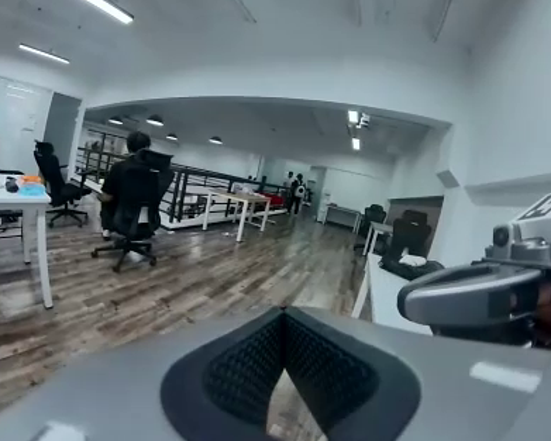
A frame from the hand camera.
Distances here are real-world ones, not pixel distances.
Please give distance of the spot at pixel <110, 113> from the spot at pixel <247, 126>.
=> 3.63 meters.
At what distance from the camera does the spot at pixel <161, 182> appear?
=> 1.94 meters.
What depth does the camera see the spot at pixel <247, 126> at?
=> 4.87 meters.
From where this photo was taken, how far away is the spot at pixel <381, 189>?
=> 5.26 meters.
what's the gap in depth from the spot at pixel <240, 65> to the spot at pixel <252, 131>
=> 2.37 meters.
